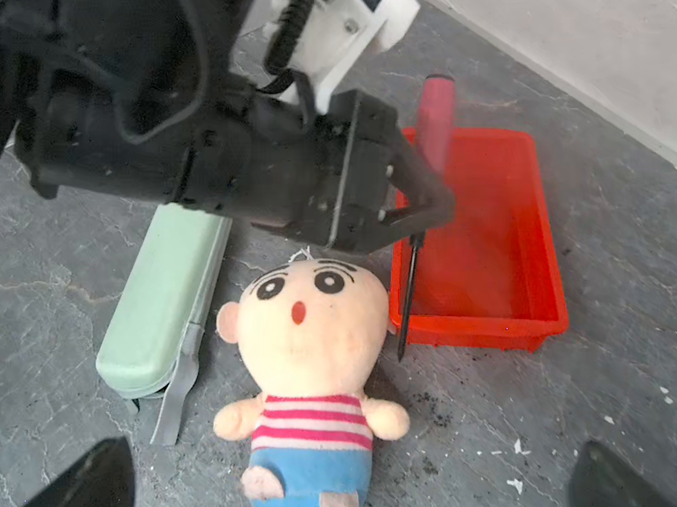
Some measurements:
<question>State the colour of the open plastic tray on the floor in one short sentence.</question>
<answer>The tray is red.</answer>
<question>If I wanted my jaws lined up with the plush doll at <307, 343>, how far would I slide sideways? Use a full sentence.</question>
<answer>The left-right offset of the plush doll at <307, 343> with respect to the end effector is 3.0 cm to the left.</answer>
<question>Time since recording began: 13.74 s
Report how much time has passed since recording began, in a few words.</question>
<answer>13.74 s</answer>
<question>How far must the fingertips go to be at the red bin at <545, 244>? Use a full sentence.</question>
<answer>From the fingertips, the distance to the red bin at <545, 244> comes to 32.7 cm.</answer>
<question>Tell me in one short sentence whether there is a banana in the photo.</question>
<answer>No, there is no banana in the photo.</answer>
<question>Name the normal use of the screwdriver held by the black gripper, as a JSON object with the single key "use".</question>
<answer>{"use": "turning screws"}</answer>
